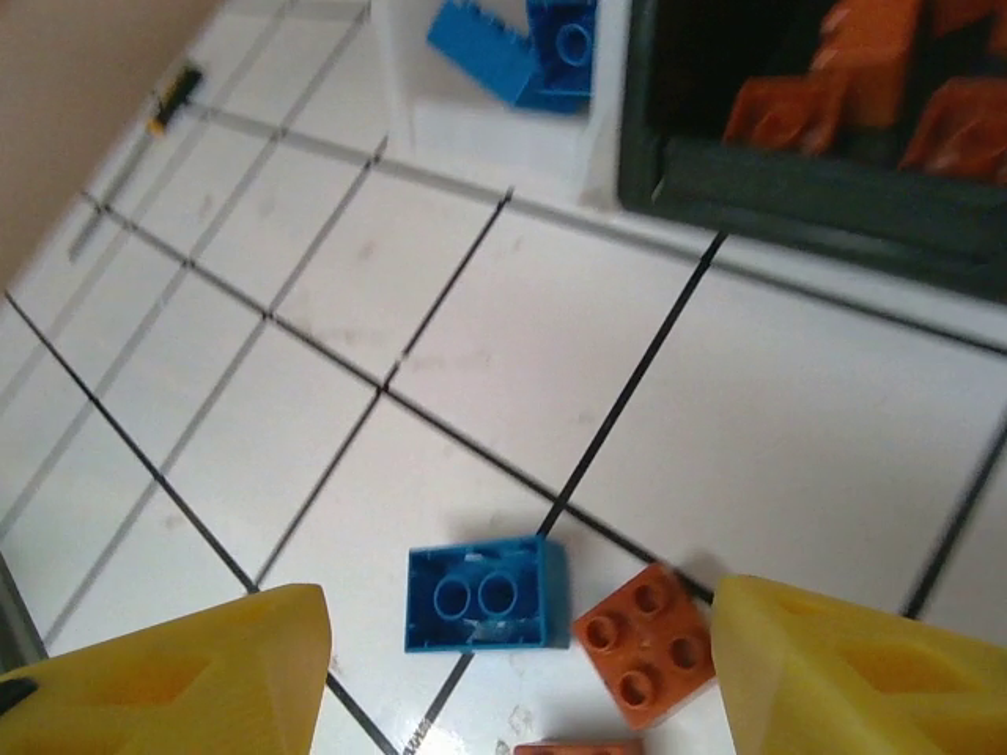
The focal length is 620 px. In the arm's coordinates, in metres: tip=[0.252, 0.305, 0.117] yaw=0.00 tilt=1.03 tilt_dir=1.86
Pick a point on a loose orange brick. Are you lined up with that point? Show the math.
Loose orange brick: at (645, 634)
Where the gripper would land if lowered straight down: (662, 655)
Offset right in the picture ≈ -0.004 m
Offset up in the picture ≈ 0.006 m
Picture right, in the arm's axes = (cos(yaw), sin(yaw)) = (cos(0.00), sin(0.00)) = (1.000, 0.000)
Picture up, in the arm's axes = (-sin(yaw), cos(yaw)) = (0.000, 1.000)
Move = offset right · picture right + offset up · picture up = -0.004 · (1.000, 0.000) + 0.006 · (0.000, 1.000) = (-0.004, 0.006) m
Target = tip + move = (0.252, 0.305) + (-0.004, 0.006) = (0.248, 0.311) m
Distance to move = √((-0.004)² + 0.006²) = 0.007 m
Lined up (within 0.02 m)? 0.007 < 0.02, so yes
